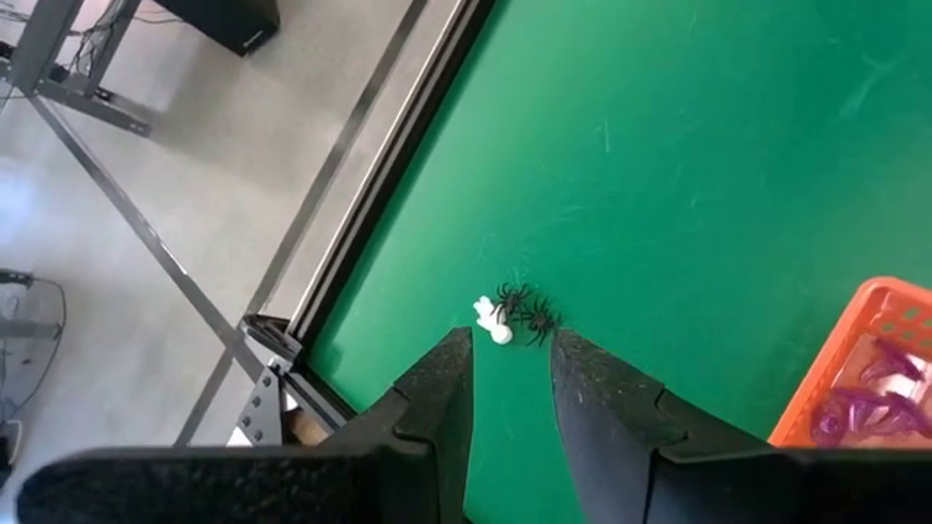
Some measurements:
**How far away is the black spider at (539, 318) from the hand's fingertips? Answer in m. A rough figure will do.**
0.21 metres.

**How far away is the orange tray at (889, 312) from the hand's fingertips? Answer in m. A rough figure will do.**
0.20 metres.

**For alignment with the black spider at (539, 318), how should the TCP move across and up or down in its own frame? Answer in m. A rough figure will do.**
0.04 metres to the right / 0.09 metres down.

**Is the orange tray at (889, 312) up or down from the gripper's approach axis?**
Down.

